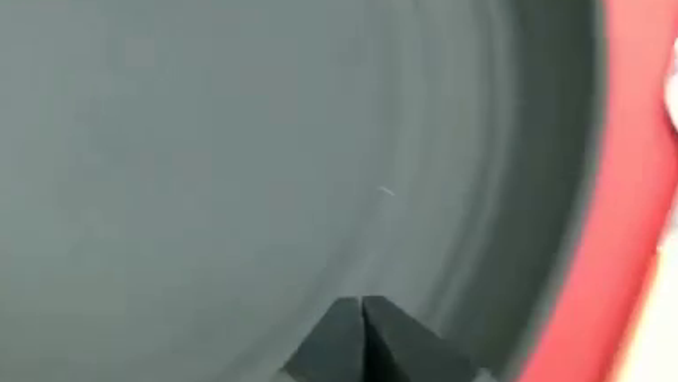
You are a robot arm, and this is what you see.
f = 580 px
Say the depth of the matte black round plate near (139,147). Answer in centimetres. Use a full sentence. Seen from the camera, the matte black round plate near (139,147) lies at a depth of 15.1 centimetres.
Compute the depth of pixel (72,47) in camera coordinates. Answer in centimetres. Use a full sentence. Relative to the camera, pixel (72,47) sits at a depth of 16.1 centimetres.
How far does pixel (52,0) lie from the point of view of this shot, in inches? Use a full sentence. Along the camera's viewing axis, pixel (52,0) is 6.5 inches out.
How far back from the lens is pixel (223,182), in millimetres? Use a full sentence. The distance from the camera to pixel (223,182) is 147 millimetres.
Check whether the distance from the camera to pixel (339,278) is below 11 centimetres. No.
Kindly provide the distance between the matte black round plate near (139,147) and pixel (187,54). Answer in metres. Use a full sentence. The 3D distance between the matte black round plate near (139,147) and pixel (187,54) comes to 0.029 metres.
